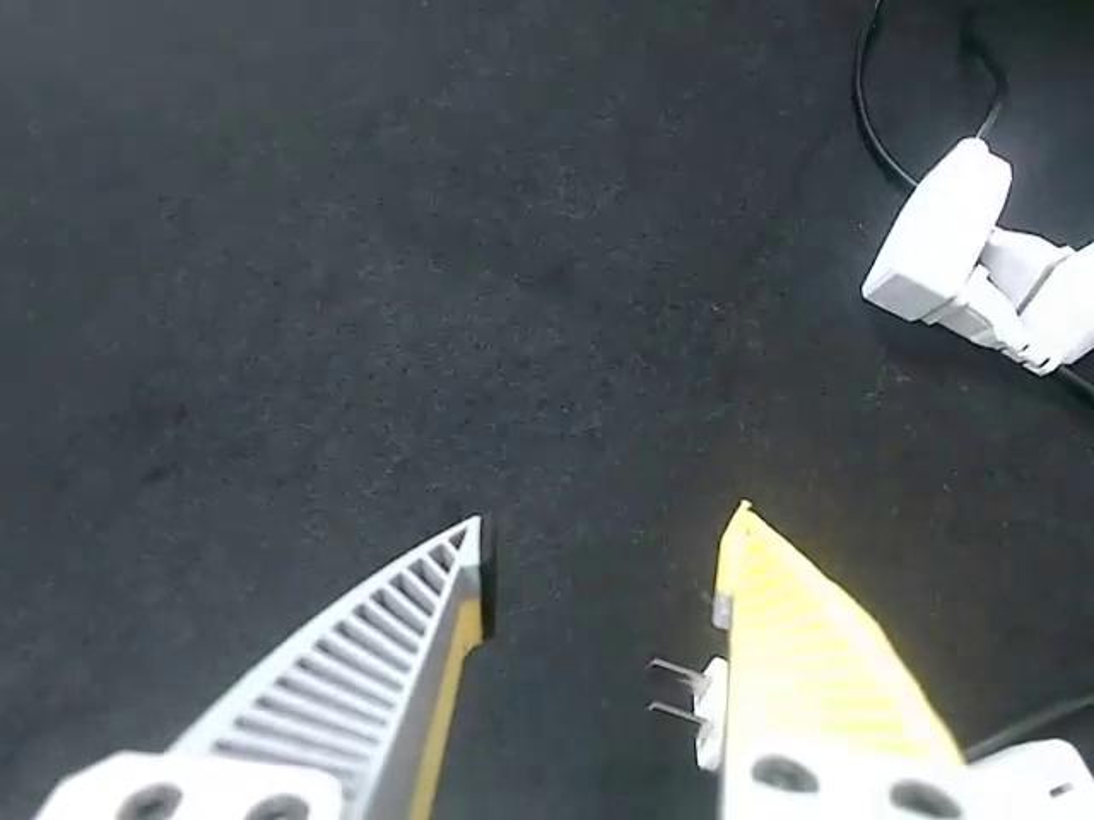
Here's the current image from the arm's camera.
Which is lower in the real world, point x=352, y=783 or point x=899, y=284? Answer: Point x=899, y=284.
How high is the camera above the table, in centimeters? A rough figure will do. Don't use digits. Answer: Twenty centimetres.
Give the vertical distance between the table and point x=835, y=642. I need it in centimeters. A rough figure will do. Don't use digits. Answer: Eleven centimetres.
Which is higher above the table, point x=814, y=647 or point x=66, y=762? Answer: Point x=814, y=647.
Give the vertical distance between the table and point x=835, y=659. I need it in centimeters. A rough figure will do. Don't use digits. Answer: Eleven centimetres.
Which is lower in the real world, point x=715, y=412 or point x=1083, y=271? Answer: Point x=715, y=412.
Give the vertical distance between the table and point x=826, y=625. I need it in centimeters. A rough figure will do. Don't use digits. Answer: Ten centimetres.
